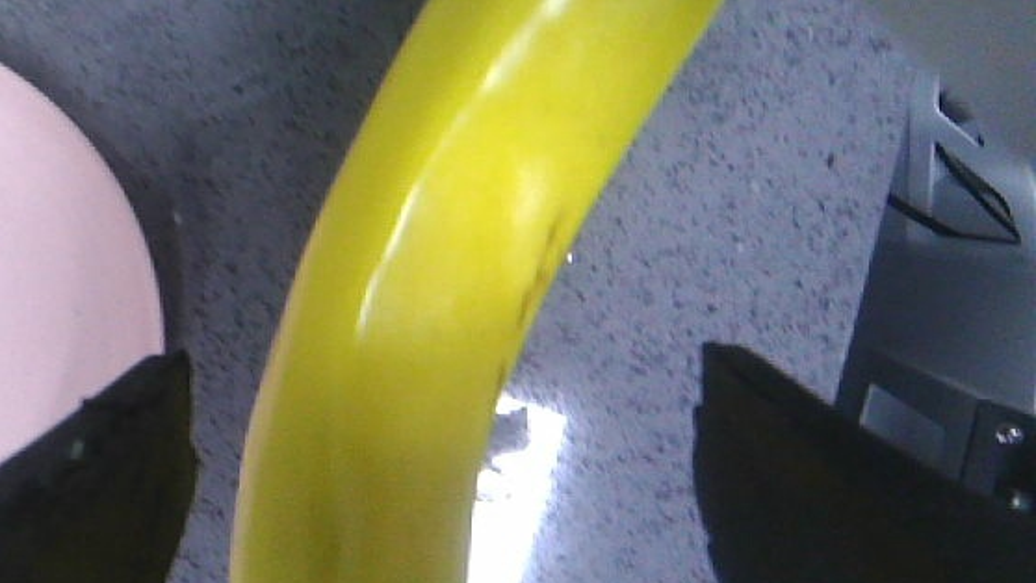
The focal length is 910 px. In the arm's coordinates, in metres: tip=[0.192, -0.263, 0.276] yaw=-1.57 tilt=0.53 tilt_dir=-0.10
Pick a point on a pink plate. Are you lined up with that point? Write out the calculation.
Pink plate: pixel (2, 283)
Spot straight below the gripper: (426, 440)
Error right in the picture: about -0.111 m
Error up in the picture: about 0.029 m
Picture right, in the arm's axes = (cos(yaw), sin(yaw)) = (cos(-1.57), sin(-1.57)) = (0.001, -1.000)
Picture up, in the arm's axes = (-sin(yaw), cos(yaw)) = (1.000, 0.001)
Move = error right * picture right + error up * picture up = -0.111 * (0.001, -1.000) + 0.029 * (1.000, 0.001) = (0.029, 0.111) m
Target = tip + move = (0.192, -0.263) + (0.029, 0.111) = (0.221, -0.152) m
Length of the move = sqrt(0.029^2 + 0.111^2) = 0.115 m
Lined up (within 0.02 m)? 0.115 >= 0.02, so no
